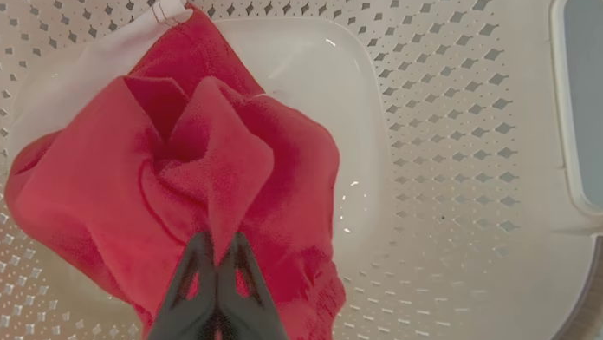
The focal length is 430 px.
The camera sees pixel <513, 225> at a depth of 20 cm.
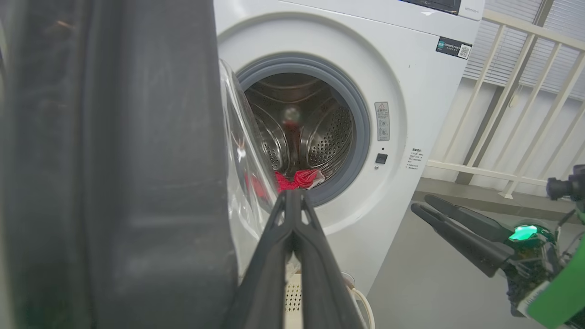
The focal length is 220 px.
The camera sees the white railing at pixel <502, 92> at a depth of 116 cm.
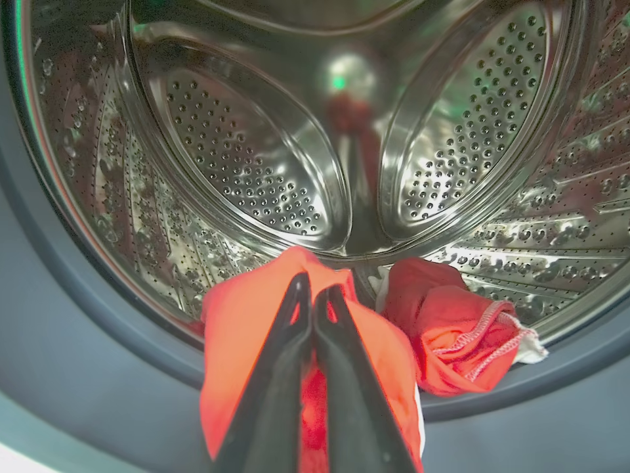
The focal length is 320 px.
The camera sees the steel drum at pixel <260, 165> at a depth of 41 cm.
